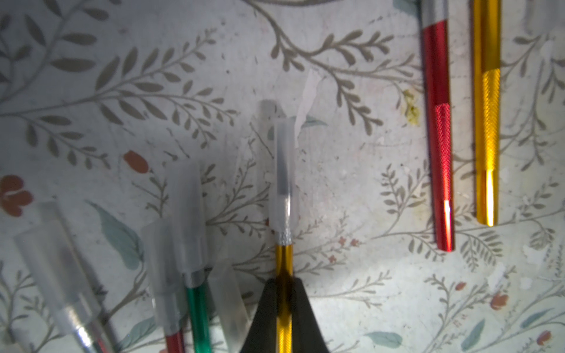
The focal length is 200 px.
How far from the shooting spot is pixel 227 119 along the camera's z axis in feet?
0.251

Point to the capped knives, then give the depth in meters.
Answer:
(199, 315), 0.085 meters

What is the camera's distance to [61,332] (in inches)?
3.41

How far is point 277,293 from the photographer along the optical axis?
0.087 meters

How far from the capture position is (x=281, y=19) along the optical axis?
7.1 cm

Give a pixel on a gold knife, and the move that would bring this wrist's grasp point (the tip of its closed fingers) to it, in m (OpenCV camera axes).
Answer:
(284, 260), offset (0.001, -0.017, -0.010)

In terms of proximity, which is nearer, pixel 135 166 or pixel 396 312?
pixel 135 166

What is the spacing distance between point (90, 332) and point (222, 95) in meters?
0.109

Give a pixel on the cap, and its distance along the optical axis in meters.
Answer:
(284,171), 0.082 meters

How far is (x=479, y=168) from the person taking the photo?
0.092 meters

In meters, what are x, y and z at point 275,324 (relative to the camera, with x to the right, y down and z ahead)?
(-0.003, 0.055, 0.078)

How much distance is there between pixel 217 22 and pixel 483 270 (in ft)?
0.572

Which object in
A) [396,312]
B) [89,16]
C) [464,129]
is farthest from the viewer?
[396,312]

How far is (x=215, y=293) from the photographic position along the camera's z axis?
0.087 metres

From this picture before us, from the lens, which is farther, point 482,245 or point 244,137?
point 482,245

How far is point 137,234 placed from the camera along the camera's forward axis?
82mm

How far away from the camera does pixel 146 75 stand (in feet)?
0.229

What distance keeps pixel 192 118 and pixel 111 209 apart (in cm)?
4.7

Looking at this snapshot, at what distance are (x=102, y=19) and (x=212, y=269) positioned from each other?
9.4 centimetres

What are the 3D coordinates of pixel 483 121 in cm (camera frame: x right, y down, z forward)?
(8.7, -2.2, 8.5)
